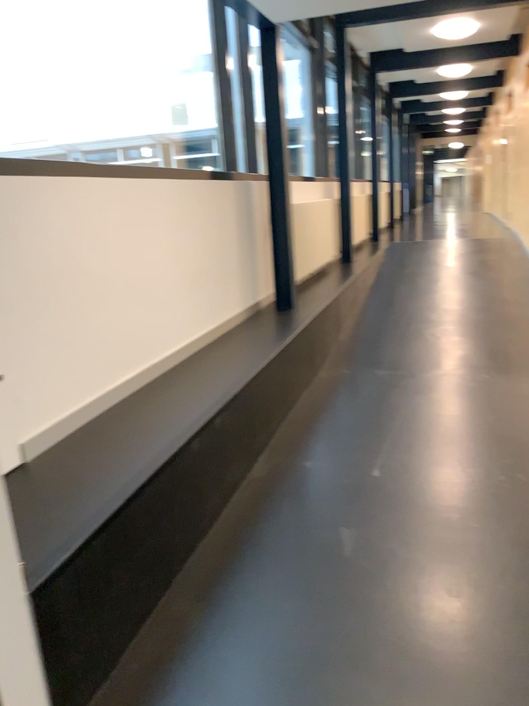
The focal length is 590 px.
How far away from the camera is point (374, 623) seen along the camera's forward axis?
1.93m

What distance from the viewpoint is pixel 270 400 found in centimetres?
361

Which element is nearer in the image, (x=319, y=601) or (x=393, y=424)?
(x=319, y=601)

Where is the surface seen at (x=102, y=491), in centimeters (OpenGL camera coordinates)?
(-53, -48, -194)

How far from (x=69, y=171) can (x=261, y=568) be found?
5.95 feet

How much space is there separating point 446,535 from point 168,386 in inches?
57.9

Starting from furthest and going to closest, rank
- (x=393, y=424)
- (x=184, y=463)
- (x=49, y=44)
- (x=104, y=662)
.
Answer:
(x=49, y=44) > (x=393, y=424) > (x=184, y=463) > (x=104, y=662)

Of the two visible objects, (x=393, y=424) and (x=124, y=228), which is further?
(x=393, y=424)

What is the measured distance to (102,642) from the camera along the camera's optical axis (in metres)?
1.82

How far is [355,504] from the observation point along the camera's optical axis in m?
2.68

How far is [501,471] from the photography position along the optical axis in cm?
290

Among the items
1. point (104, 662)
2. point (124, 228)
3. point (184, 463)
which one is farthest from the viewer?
point (124, 228)

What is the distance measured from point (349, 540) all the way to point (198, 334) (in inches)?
75.2

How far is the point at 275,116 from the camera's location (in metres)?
4.62

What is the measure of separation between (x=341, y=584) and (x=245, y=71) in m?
3.83

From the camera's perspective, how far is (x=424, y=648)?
1.82m

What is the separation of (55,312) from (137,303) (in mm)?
728

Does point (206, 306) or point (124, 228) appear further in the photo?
point (206, 306)

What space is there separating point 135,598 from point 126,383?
120 centimetres

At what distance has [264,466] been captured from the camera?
3.15 m

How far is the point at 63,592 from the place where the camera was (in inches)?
64.7

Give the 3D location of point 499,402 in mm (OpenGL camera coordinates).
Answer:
(1506, -367, -3748)

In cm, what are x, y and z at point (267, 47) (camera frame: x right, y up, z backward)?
(3, 228, -448)
